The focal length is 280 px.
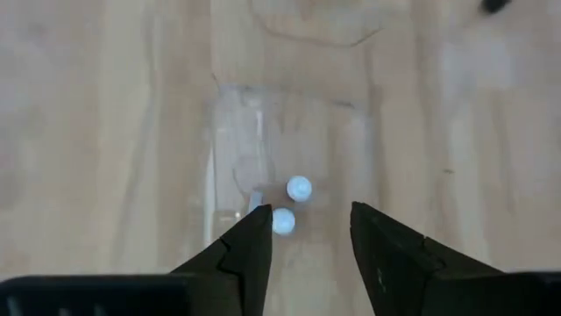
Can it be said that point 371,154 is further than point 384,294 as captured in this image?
Yes

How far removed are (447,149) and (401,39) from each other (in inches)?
4.43

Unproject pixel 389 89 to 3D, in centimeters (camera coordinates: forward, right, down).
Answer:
(26.4, 9.9, -6.6)

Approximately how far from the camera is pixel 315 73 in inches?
10.26

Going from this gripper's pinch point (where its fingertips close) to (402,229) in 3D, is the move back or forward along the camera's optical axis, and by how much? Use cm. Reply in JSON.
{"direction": "back", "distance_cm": 3.0}

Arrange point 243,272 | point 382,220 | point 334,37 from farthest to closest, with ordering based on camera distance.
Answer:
point 334,37 → point 382,220 → point 243,272

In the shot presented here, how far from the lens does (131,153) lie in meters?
0.241

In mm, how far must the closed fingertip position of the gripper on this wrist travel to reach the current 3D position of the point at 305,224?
140

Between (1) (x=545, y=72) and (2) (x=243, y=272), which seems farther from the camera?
(1) (x=545, y=72)

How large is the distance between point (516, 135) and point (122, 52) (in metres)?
0.373

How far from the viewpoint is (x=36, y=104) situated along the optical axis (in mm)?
240

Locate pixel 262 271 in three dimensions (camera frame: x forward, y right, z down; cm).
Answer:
(8.2, -0.6, 3.2)

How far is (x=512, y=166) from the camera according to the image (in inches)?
10.37

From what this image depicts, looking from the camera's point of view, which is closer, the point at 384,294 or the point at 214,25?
the point at 384,294

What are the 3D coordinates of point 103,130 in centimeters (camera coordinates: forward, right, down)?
(24.2, -15.4, -2.6)

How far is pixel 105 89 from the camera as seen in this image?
0.246m

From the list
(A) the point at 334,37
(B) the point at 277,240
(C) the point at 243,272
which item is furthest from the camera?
(A) the point at 334,37

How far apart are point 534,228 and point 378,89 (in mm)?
192

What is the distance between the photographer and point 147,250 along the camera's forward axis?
0.233 m

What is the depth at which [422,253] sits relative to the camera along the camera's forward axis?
0.065m

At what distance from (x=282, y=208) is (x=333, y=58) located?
5.72 inches

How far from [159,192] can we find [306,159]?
129mm

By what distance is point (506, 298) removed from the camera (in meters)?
0.040

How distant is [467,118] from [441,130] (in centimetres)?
3.0

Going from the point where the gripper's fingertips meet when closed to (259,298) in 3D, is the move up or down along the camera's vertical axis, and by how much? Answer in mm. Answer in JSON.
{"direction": "down", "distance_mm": 19}

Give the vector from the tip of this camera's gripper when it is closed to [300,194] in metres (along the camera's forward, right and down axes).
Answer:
(0.126, 0.004, 0.009)

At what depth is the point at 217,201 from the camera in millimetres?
241
